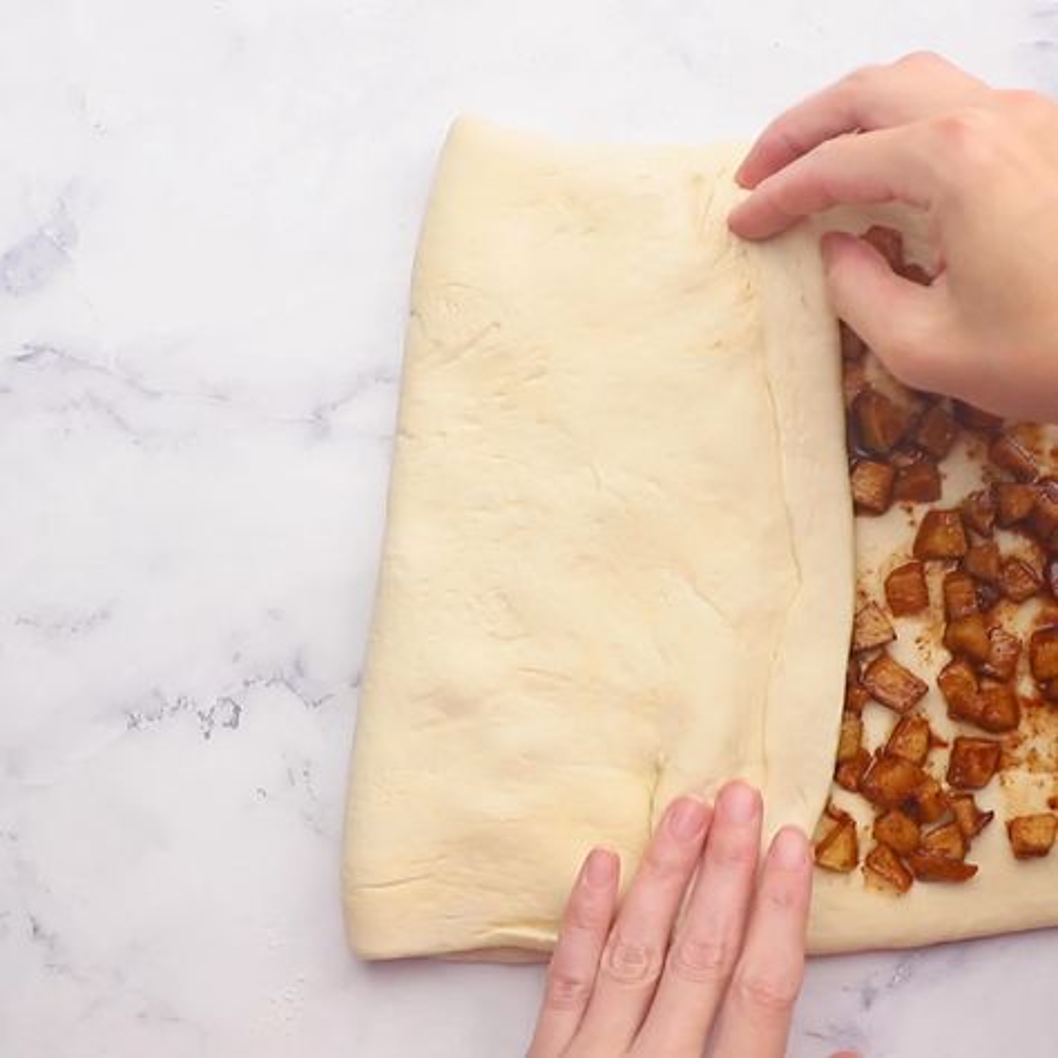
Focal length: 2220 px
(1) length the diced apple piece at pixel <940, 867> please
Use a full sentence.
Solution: The estimated length of the diced apple piece at pixel <940, 867> is 2.0 centimeters.
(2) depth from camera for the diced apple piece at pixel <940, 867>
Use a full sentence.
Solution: In this image, the depth of the diced apple piece at pixel <940, 867> is roughly 64.0 centimeters.
